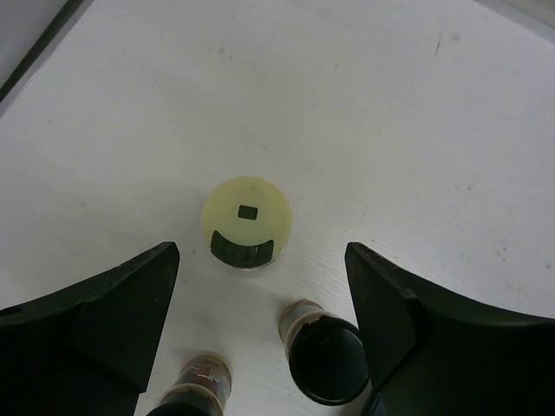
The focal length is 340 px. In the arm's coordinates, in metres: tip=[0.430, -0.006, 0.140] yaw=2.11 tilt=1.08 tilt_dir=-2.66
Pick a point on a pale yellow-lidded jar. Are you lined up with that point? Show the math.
Pale yellow-lidded jar: at (246, 222)
Going straight down, the gripper lands at: (258, 254)
Offset right in the image ≈ -0.006 m
Offset up in the image ≈ 0.015 m
Image right, in the arm's axes = (cos(yaw), sin(yaw)) = (cos(2.11), sin(2.11)) = (-0.513, 0.858)
Image up, in the arm's axes = (-sin(yaw), cos(yaw)) = (-0.858, -0.513)
Move = offset right × image right + offset up × image up = -0.006 × (-0.513, 0.858) + 0.015 × (-0.858, -0.513) = (-0.010, -0.013) m
Target = tip + move = (0.430, -0.006) + (-0.010, -0.013) = (0.420, -0.019) m
Distance to move = √((-0.010)² + (-0.013)²) = 0.016 m
Lined up (within 0.02 m)? 0.016 < 0.02, so yes
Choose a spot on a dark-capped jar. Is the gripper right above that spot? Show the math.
Dark-capped jar: at (322, 360)
Going straight down, the gripper lands at: (258, 254)
Offset right in the image ≈ 0.031 m
Offset up in the image ≈ -0.051 m
Image right, in the arm's axes = (cos(yaw), sin(yaw)) = (cos(2.11), sin(2.11)) = (-0.513, 0.858)
Image up, in the arm's axes = (-sin(yaw), cos(yaw)) = (-0.858, -0.513)
Move = offset right × image right + offset up × image up = 0.031 × (-0.513, 0.858) + (-0.051) × (-0.858, -0.513) = (0.028, 0.053) m
Target = tip + move = (0.430, -0.006) + (0.028, 0.053) = (0.458, 0.047) m
Distance to move = √(0.028² + 0.053²) = 0.060 m
Lined up (within 0.02 m)? 0.060 ≥ 0.02, so no
